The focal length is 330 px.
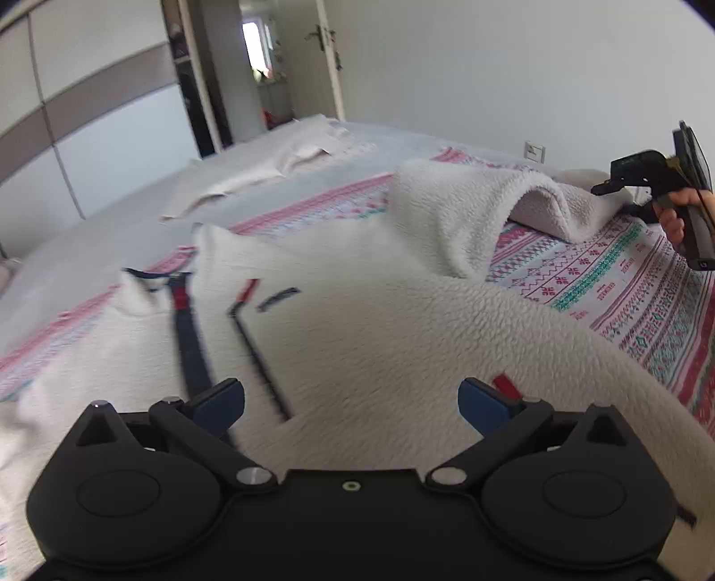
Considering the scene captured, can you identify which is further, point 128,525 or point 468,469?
point 468,469

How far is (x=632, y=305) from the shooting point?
0.248 meters

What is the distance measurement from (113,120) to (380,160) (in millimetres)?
1746

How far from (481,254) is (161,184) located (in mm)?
1147

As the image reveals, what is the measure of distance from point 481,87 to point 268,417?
4.820 feet

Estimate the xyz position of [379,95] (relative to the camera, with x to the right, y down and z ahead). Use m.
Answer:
(0.172, -1.181, 1.627)

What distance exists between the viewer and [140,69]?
1273 mm

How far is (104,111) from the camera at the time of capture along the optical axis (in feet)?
4.225

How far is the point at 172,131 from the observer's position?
1590mm

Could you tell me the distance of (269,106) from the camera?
368.5 cm

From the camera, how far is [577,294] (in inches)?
11.03

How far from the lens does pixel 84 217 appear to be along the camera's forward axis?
5.028ft

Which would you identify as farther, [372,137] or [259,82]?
[259,82]

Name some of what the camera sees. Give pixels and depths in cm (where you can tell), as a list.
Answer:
- beige cloth [250, 174]: 71.3 cm
- open doorway [264, 67]: 332.1 cm
- large white fleece jacket [380, 335]: 26.7 cm
- grey bed sheet [111, 233]: 72.4 cm
- navy zipper [192, 349]: 30.2 cm
- wardrobe [90, 111]

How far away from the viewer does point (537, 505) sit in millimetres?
45

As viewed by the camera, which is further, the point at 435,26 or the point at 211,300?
the point at 435,26

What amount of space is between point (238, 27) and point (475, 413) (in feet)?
13.649

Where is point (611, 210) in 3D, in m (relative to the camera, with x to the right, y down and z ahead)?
(0.374, -0.132, 0.351)
